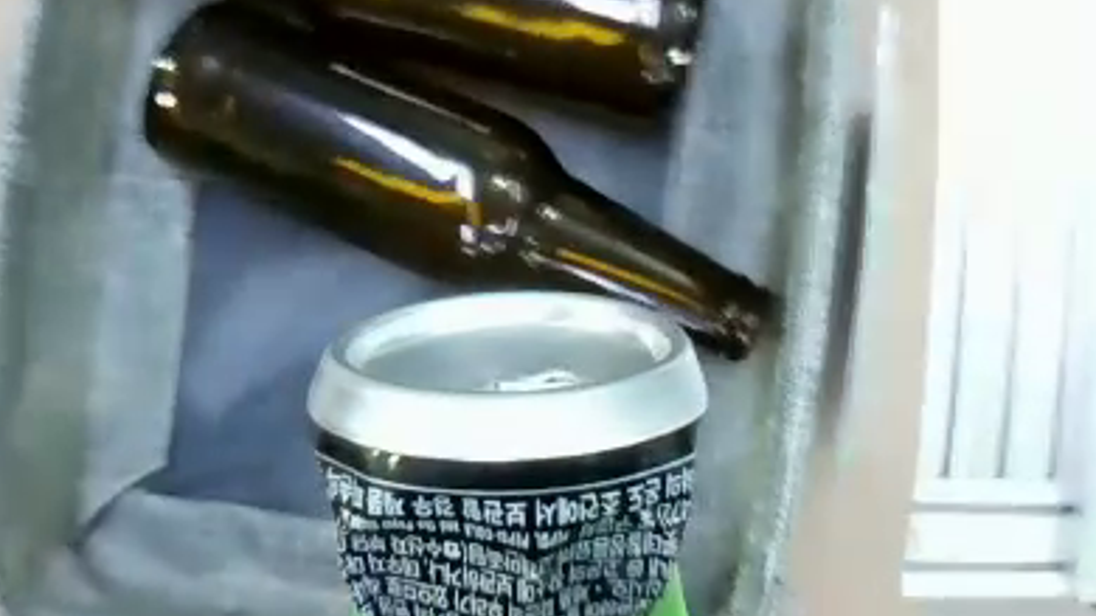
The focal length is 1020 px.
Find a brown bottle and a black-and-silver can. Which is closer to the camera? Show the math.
Brown bottle: pixel (445, 187), depth ≈ 29.0 cm
Black-and-silver can: pixel (507, 434), depth ≈ 10.7 cm
Compare the depths: 10.7 < 29.0
Closer to the camera: black-and-silver can
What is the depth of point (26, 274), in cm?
28.0
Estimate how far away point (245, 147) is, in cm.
30.1
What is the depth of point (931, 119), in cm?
32.3
